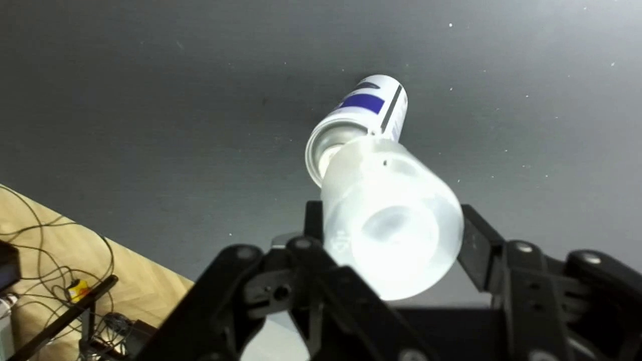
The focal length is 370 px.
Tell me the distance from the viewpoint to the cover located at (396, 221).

It's 14.5 cm away.

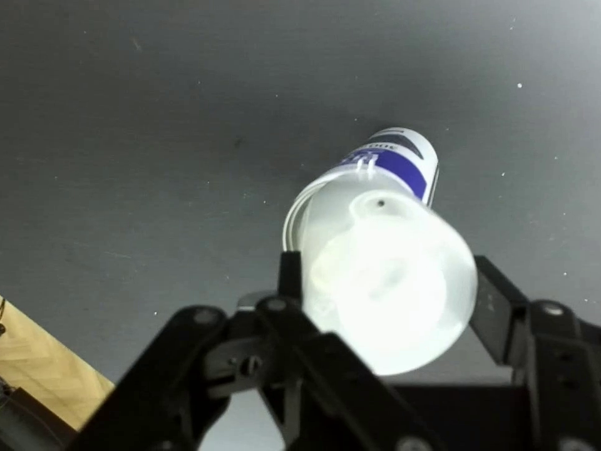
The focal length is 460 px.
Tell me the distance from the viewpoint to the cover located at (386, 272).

It's 14.7 cm away.

